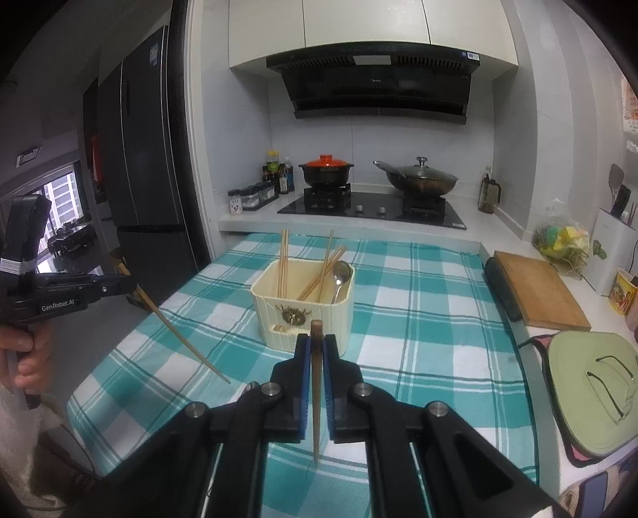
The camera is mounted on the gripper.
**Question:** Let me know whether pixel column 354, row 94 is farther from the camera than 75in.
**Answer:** No

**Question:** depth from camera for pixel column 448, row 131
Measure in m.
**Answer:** 0.951m

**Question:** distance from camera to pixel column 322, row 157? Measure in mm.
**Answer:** 1001mm

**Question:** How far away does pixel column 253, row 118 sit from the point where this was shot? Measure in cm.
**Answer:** 105.8cm

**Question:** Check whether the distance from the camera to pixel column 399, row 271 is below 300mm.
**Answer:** No

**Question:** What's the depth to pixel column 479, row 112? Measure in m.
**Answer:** 0.828m

